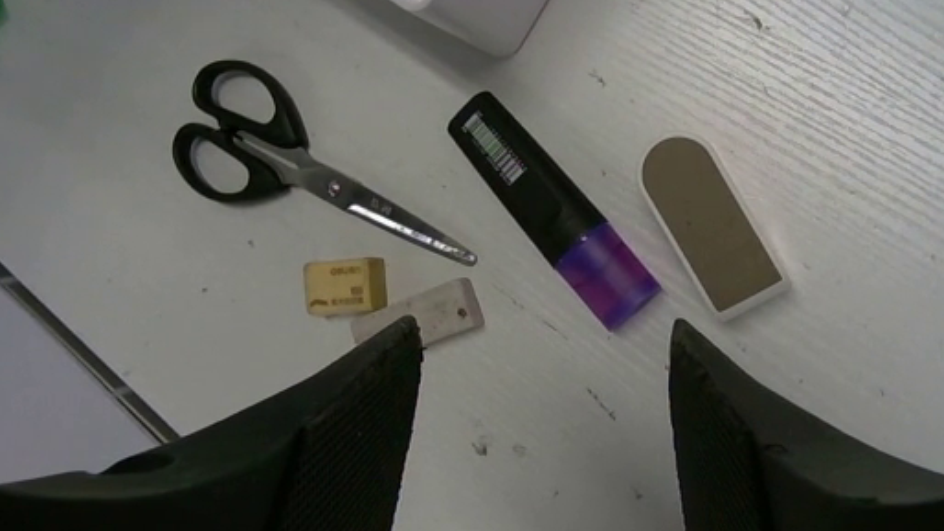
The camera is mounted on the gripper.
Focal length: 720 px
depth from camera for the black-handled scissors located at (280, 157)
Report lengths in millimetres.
Approximately 320 millimetres
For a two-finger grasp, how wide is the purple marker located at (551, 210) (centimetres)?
Approximately 2.6 centimetres
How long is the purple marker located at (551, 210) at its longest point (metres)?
Approximately 0.105 metres
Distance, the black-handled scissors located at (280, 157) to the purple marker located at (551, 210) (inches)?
Approximately 5.3 inches
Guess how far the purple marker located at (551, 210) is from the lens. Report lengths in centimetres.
Approximately 27.1 centimetres
